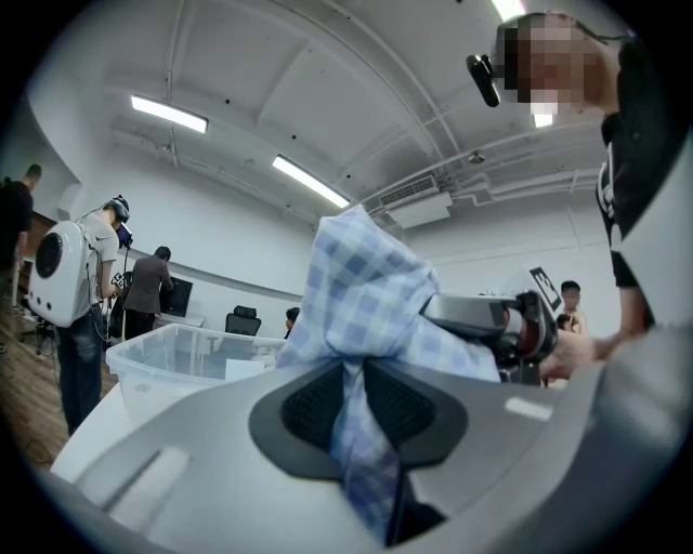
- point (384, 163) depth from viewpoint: 218 cm
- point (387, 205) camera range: 236 cm
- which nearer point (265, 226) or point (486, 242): point (486, 242)
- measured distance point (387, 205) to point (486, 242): 160 cm
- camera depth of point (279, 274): 308 cm
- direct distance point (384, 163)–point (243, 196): 262 cm
